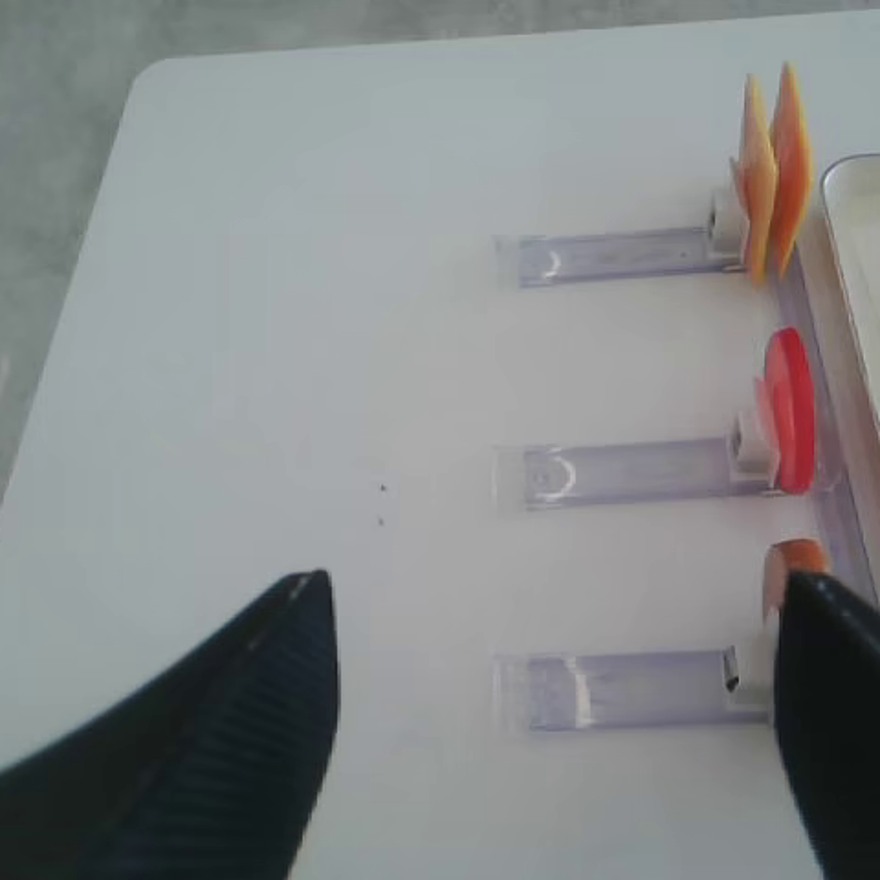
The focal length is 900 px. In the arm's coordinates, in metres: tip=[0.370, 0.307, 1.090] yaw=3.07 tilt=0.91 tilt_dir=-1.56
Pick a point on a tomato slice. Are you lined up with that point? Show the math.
Tomato slice: at (789, 374)
Going straight down, the gripper lands at: (627, 836)
Gap right in the picture ≈ 0.084 m
Gap up in the picture ≈ 0.178 m
Picture right, in the arm's axes = (cos(yaw), sin(yaw)) = (cos(3.07), sin(3.07)) = (-0.997, 0.072)
Picture up, in the arm's axes = (-sin(yaw), cos(yaw)) = (-0.072, -0.997)
Move = gap right × picture right + gap up × picture up = 0.084 × (-0.997, 0.072) + 0.178 × (-0.072, -0.997) = (-0.097, -0.171) m
Goal = tip + move = (0.370, 0.307) + (-0.097, -0.171) = (0.273, 0.136) m
Length of the move = √((-0.097)² + (-0.171)²) = 0.197 m
Lined up (within 0.02 m)? 0.197 ≥ 0.02, so no
